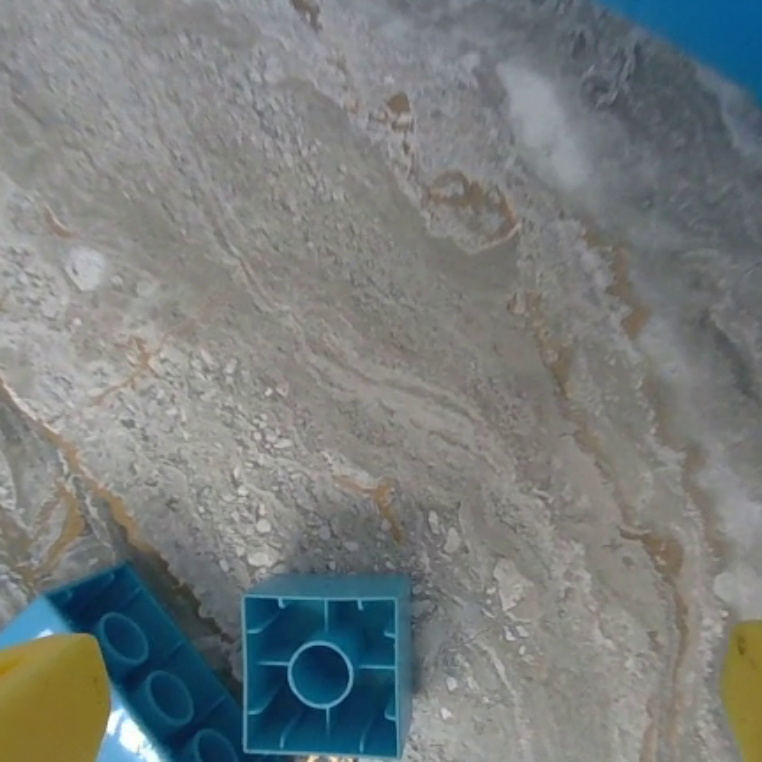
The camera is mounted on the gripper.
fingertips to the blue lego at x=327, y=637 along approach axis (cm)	3
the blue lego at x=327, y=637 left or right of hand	left
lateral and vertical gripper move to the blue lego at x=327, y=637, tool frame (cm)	left by 2; down by 3
